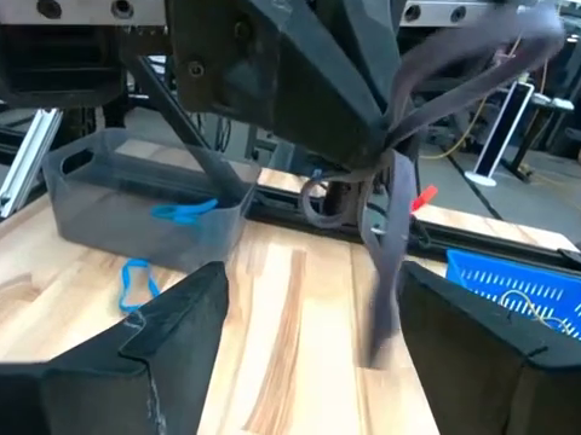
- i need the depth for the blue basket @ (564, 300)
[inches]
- Looks like 16.4 inches.
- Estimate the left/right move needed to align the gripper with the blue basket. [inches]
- 11.5 inches to the right.
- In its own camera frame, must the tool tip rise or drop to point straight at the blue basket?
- Direction: down.
